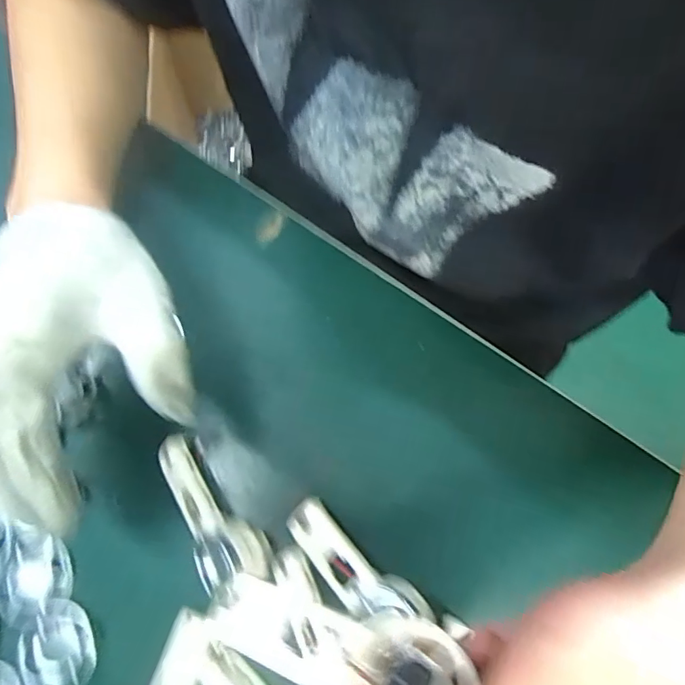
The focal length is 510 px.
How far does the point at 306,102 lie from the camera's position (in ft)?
0.98

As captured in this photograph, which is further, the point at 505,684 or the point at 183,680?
the point at 183,680

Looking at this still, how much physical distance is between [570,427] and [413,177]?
0.18 metres

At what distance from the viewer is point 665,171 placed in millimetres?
213

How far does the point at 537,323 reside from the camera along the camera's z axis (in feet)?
1.26

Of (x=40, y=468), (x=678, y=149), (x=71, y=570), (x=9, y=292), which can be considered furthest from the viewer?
(x=71, y=570)

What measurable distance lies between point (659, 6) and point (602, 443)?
0.786 ft

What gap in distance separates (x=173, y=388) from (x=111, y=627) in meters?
0.16

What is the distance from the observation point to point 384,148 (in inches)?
11.48

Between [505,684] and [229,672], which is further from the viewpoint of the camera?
[229,672]

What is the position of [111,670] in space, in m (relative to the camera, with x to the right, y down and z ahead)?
(-0.124, 0.175, 0.279)

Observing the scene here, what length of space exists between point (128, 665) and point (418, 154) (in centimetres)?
33.1

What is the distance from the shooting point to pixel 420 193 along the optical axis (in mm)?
317

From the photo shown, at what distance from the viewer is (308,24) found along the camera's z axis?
0.868ft

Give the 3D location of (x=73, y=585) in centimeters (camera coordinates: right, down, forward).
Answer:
(-14.8, 13.3, 28.2)

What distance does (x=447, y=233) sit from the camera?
338 millimetres

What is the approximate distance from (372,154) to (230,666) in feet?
0.94

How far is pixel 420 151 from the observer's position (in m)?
0.30

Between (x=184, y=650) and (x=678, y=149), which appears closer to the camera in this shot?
(x=678, y=149)

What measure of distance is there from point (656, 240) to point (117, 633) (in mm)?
352

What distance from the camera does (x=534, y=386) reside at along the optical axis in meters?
0.33

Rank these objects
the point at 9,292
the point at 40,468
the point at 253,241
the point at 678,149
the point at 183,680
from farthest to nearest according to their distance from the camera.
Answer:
the point at 253,241, the point at 183,680, the point at 9,292, the point at 678,149, the point at 40,468

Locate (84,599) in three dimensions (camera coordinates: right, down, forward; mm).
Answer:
(-142, 140, 283)
